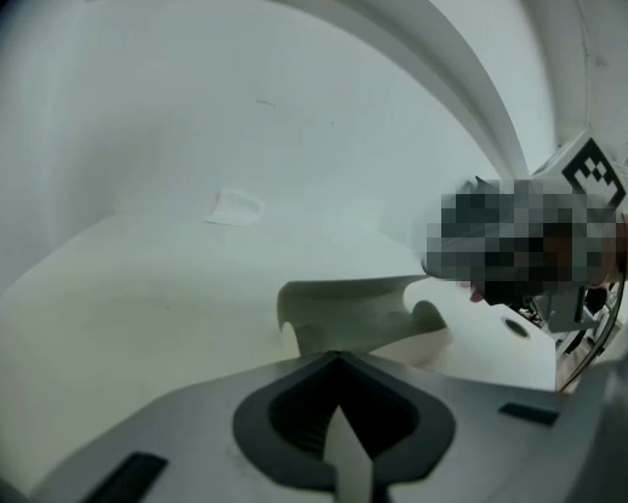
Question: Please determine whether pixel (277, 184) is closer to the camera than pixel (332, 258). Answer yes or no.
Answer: No

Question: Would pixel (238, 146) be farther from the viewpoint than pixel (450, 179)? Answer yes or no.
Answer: No

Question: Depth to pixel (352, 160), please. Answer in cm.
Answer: 49.9 centimeters

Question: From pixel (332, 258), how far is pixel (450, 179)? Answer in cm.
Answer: 77.3 centimeters

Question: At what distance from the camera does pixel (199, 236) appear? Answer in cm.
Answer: 31.2 centimeters

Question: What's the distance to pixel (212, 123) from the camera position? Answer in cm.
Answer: 34.5 centimeters

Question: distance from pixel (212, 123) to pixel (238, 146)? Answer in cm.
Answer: 7.9 centimeters

